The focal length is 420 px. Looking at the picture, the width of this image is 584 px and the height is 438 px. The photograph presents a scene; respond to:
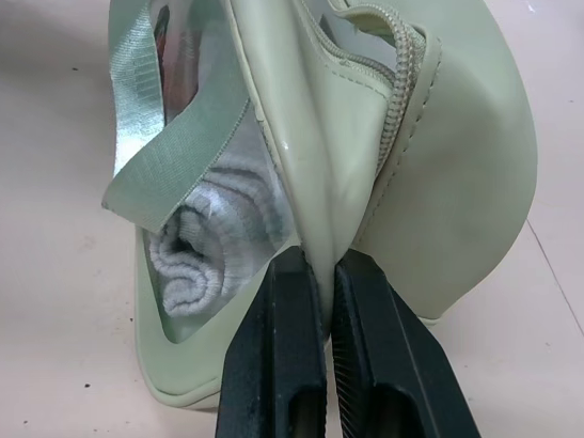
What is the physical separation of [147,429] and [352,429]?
125 mm

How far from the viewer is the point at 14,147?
0.219 meters

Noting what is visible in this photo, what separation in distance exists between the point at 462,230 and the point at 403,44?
5.2cm

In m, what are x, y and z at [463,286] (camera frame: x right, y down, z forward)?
(0.050, 0.020, 0.124)

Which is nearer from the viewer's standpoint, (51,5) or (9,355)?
(9,355)

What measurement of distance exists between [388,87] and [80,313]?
16.1cm

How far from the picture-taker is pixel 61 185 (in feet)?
0.701

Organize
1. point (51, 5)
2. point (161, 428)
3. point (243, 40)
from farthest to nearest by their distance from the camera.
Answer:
point (51, 5)
point (161, 428)
point (243, 40)

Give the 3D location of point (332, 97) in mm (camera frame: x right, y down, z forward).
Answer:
(9, -28, 95)

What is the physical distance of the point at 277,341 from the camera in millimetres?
66

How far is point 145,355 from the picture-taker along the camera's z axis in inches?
6.94

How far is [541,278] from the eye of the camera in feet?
0.846

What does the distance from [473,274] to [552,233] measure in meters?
0.205

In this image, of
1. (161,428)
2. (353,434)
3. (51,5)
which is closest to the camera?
(353,434)

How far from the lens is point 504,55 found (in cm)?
11.2

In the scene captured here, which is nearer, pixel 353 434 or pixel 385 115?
pixel 353 434

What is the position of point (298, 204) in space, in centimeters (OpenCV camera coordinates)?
(0.1, -0.3, 8.3)

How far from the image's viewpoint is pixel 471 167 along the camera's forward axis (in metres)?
0.102

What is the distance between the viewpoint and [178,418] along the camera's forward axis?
168 mm

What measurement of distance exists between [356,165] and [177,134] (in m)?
0.087

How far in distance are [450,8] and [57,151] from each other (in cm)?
20.6

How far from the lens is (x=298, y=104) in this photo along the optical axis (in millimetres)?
87

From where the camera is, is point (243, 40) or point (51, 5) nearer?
point (243, 40)
